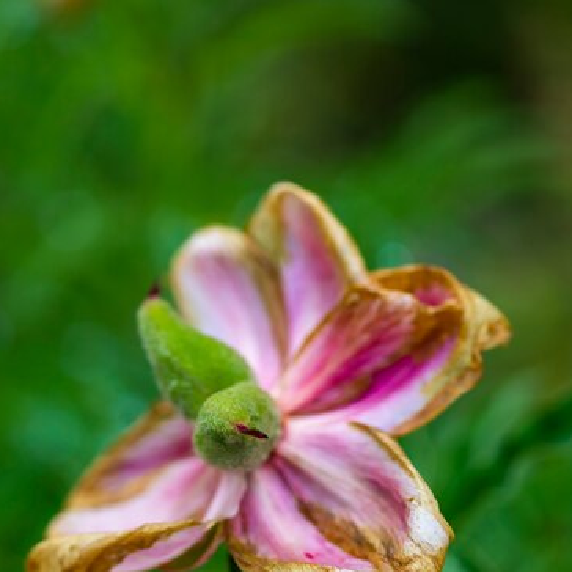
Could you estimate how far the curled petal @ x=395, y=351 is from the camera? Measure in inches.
I'd say 15.8 in.
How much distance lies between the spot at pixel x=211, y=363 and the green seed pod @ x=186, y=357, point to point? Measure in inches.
They're about 0.2 in apart.
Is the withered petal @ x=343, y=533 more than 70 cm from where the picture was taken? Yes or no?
No.
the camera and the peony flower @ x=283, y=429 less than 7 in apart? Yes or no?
No.
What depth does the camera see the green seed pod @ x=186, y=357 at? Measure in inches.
Roughly 15.6 in.
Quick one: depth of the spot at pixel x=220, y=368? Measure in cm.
Depth: 40.0 cm.
